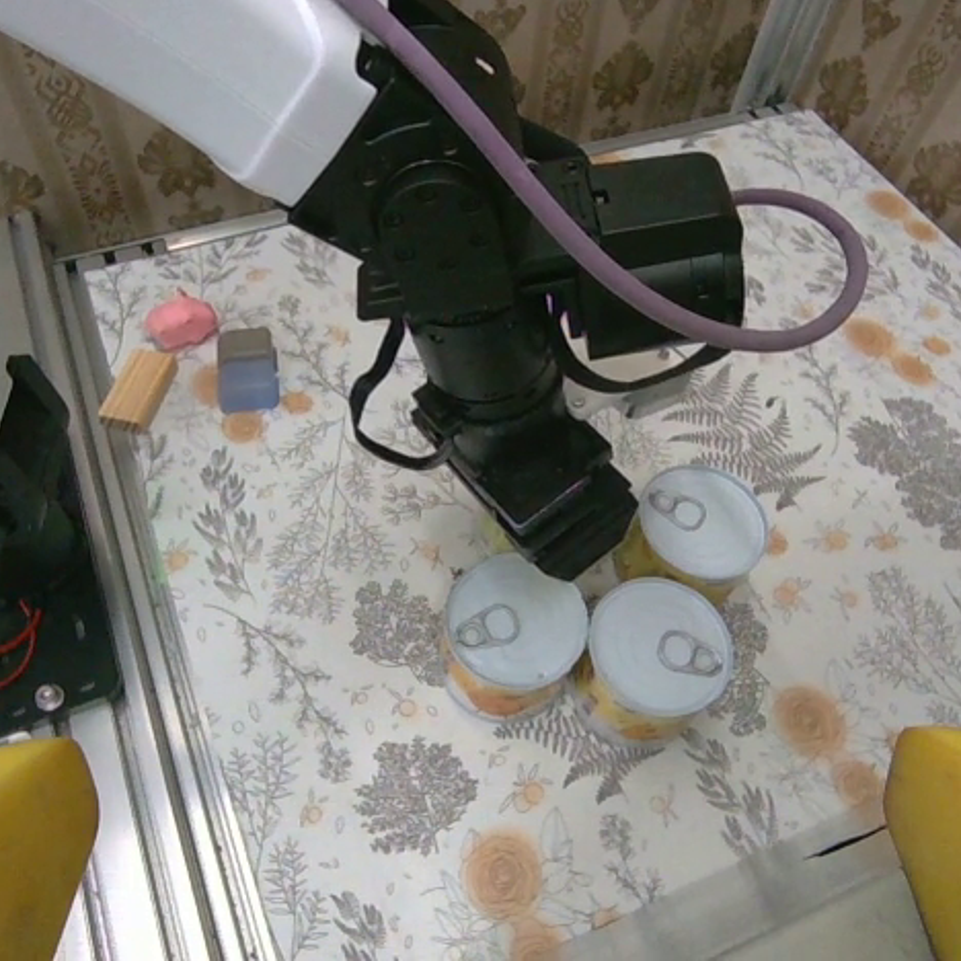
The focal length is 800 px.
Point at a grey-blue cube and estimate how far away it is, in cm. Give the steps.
Position in the image: (245, 354)
Opposite edges: (218, 373), (275, 367)
Size in pixels = √((275 - 218)² + (373 - 367)²) = 57 px
Physical size ≈ 3.8 cm
Distance from the camera = focal length × physical size / size in pixels = 800 × 3.8 / 57 = 53.3 cm
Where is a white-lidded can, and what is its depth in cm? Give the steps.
Position in the image: (514, 621)
Opposite edges: (446, 608), (568, 673)
Size in pixels = √((568 - 446)² + (673 - 608)²) = 138 px
Physical size ≈ 7.0 cm
Distance from the camera = focal length × physical size / size in pixels = 800 × 7.0 / 138 = 40.6 cm
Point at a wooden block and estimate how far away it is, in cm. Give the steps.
Position in the image: (132, 405)
Opposite edges: (117, 378), (161, 400)
Size in pixels = √((161 - 117)² + (400 - 378)²) = 49 px
Physical size ≈ 3.3 cm
Distance from the camera = focal length × physical size / size in pixels = 800 × 3.3 / 49 = 53.9 cm
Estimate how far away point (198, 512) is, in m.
0.50
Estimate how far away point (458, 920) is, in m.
0.39
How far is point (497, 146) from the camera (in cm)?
22.3
